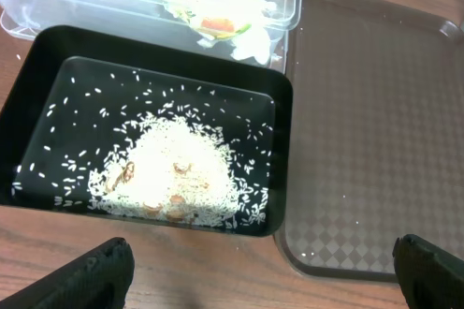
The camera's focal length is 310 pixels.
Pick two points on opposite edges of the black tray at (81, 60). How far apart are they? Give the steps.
Actual span ≈ 27.5 cm
Edges: (1, 111), (287, 148)
Span in pixels = √((287 - 1)² + (148 - 111)²) = 288 px
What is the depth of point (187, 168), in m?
0.323
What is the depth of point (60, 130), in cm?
31.1
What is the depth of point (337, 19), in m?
0.451
